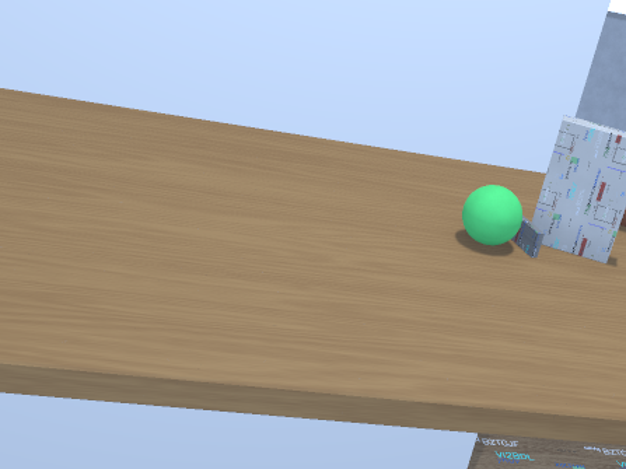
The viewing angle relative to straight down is 66 degrees.
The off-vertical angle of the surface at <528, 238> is 0 degrees.
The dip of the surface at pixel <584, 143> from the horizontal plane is 90 degrees.
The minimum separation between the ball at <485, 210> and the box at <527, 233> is 0.6 cm.
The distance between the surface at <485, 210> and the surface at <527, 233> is 7.2 cm.
